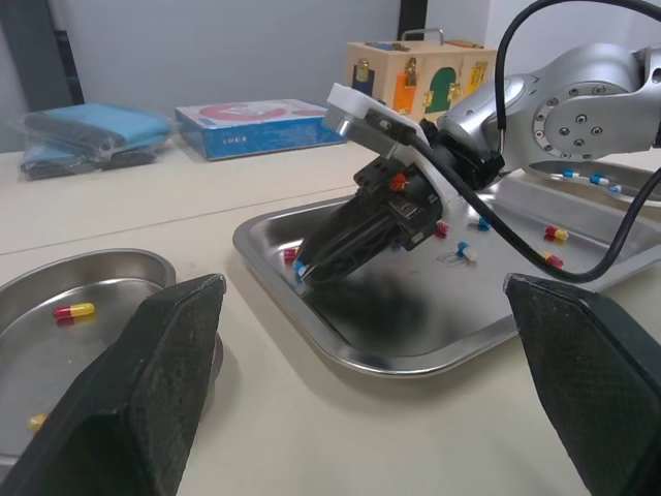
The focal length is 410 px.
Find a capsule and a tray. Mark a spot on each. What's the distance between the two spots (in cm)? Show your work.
Capsule: pixel (84, 309), depth ≈ 25.5 cm
Tray: pixel (452, 310), depth ≈ 26.1 cm
Offset in the image plane ≈ 23.3 cm
Depth offset = 26.1 − 25.5 = 0.6 cm
Distance = √(offset in the image plane² + depth offset²) = √(23.3² + 0.6²) = 23.3 cm
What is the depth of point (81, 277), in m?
0.28
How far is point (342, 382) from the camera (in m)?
0.20
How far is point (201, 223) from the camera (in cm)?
38.7
